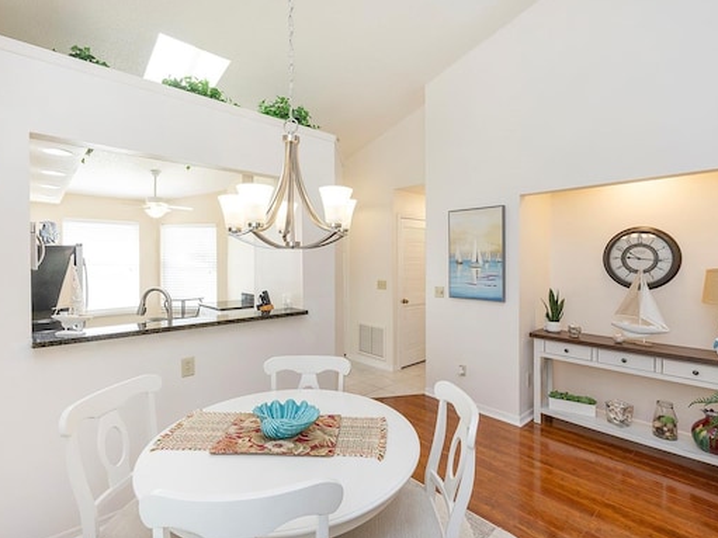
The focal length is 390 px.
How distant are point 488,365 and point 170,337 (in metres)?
2.68

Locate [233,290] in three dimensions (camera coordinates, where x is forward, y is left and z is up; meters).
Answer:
(5.85, 1.88, -0.31)

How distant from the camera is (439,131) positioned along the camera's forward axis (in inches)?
154

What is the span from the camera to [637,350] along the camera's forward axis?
2819 millimetres

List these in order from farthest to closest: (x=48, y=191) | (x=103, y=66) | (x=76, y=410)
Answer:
(x=48, y=191) → (x=103, y=66) → (x=76, y=410)

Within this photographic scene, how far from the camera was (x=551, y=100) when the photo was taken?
122 inches

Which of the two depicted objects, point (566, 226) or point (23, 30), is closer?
point (23, 30)

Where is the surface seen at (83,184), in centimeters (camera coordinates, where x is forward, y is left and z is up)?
(523, 371, 115)

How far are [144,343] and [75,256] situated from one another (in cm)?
66

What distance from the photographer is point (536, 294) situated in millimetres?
3541

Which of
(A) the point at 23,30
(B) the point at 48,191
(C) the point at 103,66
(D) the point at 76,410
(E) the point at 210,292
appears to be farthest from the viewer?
(E) the point at 210,292

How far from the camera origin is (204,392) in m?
2.57

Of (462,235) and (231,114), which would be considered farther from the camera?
(462,235)

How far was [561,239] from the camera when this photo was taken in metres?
3.62

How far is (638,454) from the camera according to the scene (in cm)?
284

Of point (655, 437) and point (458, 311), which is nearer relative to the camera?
point (655, 437)

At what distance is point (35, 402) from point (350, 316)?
3.93 metres

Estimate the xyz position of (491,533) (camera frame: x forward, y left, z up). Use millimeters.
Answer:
(2049, -697, -1384)

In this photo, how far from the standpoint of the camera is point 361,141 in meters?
5.05

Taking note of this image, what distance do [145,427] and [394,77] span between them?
3608mm

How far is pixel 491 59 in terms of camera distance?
3.49m

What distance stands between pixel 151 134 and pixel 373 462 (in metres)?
2.19

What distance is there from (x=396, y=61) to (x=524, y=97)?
1213mm
